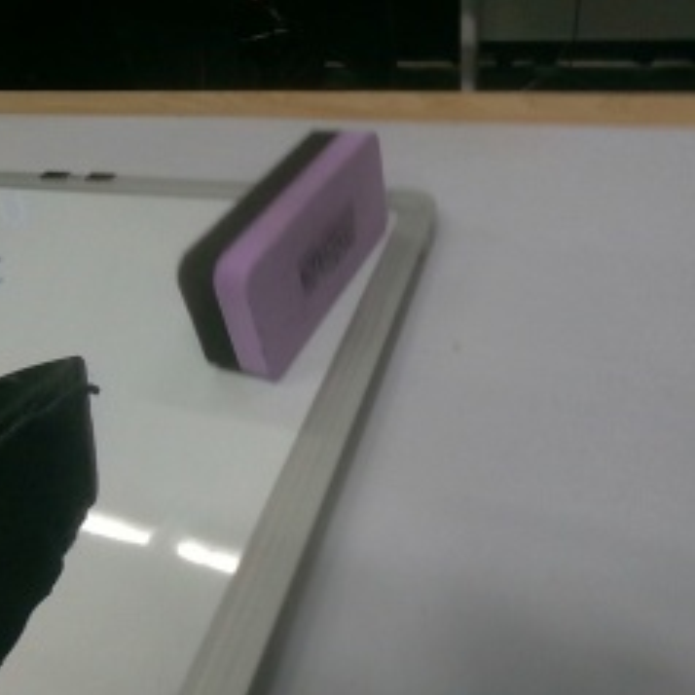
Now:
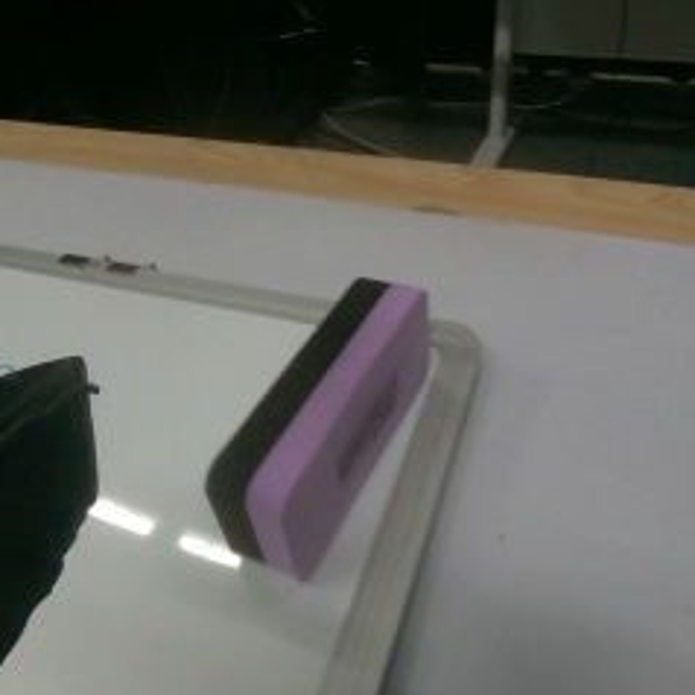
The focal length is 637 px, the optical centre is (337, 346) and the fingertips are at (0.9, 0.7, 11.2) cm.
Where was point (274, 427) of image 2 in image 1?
[238, 227]
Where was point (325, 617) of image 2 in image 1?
[293, 405]
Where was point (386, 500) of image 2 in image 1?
[349, 322]
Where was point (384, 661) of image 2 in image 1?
[348, 427]
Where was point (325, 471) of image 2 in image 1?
[287, 269]
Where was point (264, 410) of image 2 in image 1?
[230, 218]
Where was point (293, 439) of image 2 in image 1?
[255, 233]
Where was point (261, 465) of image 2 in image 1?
[226, 252]
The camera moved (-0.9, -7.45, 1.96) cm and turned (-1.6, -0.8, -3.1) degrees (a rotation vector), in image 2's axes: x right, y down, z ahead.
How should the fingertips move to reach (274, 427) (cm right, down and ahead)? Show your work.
Match in image 1: (238, 227)
Lens distortion: small
With the camera's turn undone = (238, 227) rotated by (1.6, 0.8, 3.1) degrees = (254, 204)
Disparity in y = 204 − 427 = -223 px
Pixels from centre = 204 − 346 = -142 px
Depth = (focal length × move down − pixels from centre × move ahead) ÷ disparity = (637 × (-7.45) − (-142) × 1.96) ÷ (-223) = (-4745.65 − (-278.32)) ÷ (-223) = -4467.33 ÷ (-223) = 20.0 cm
Right of the camera = (x − centre x) × depth ÷ focal length = (274 − 337) × 20.0 ÷ 637 = -2.0 cm
Down from the camera = (y − centre y) × depth ÷ focal length = (427 − 346) × 20.0 ÷ 637 = 2.5 cm
From the fingertips = (right, down, depth) − fingertips = (-2.0, 2.5, 20.0) − (0.9, 0.7, 11.2) = (-2.9, 1.8, 8.8) cm
If I closed now, would that point be between the fingertips? no
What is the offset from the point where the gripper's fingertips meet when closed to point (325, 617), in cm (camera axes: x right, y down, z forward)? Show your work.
Match in image 1: (293, 405)
Lens distortion: small
With the camera's turn undone = (293, 405) rotated by (1.6, 0.8, 3.1) degrees = (299, 385)
Disparity in y = 385 − 617 = -232 px
Pixels from centre = 385 − 346 = 39 px
Depth = (focal length × move down − pixels from centre × move ahead) ÷ disparity = (637 × (-7.45) − 39 × 1.96) ÷ (-232) = (-4745.65 − 76.44) ÷ (-232) = -4822.09 ÷ (-232) = 20.8 cm
Right of the camera = (x − centre x) × depth ÷ focal length = (325 − 337) × 20.8 ÷ 637 = -0.4 cm
Down from the camera = (y − centre y) × depth ÷ focal length = (617 − 346) × 20.8 ÷ 637 = 8.8 cm
From the fingertips = (right, down, depth) − fingertips = (-0.4, 8.8, 20.8) − (0.9, 0.7, 11.2) = (-1.3, 8.1, 9.6) cm
If I closed now, would that point be between the fingertips? no
